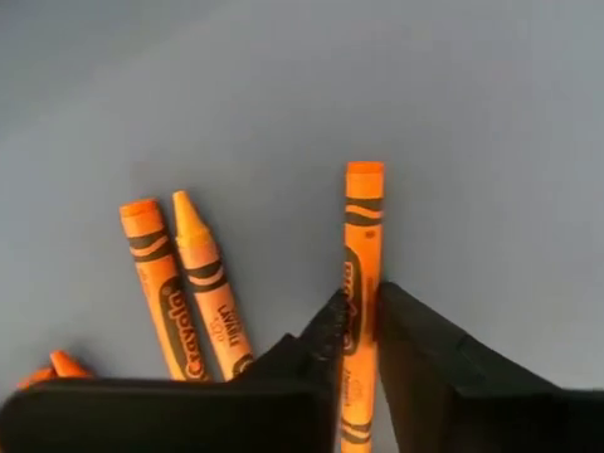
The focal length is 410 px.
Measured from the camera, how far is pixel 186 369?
0.325ft

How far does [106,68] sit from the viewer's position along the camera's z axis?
3.50 inches

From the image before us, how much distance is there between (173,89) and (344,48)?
0.04 meters

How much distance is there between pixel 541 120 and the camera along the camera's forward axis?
9.0cm

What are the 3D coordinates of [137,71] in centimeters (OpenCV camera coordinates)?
(-3.5, -3.4, 8.9)

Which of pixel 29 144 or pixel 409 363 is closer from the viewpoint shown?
pixel 409 363

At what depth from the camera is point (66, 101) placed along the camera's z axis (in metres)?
0.09

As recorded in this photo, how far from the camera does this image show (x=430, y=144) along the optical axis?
9.2 centimetres

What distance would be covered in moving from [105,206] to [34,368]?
4.9 cm

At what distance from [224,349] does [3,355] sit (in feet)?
0.19

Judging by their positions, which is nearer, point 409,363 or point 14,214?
point 409,363

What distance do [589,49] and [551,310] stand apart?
0.06m

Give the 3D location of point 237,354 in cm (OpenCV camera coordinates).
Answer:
(-1.6, 3.1, 9.8)

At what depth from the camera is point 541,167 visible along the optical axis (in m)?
0.09

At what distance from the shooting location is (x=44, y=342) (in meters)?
0.10

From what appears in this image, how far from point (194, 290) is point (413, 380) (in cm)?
5.2

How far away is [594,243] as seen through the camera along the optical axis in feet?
0.32

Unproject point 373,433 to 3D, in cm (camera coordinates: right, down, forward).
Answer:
(1.9, 5.6, 10.8)

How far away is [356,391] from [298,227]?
0.143ft

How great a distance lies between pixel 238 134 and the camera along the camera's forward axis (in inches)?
3.61
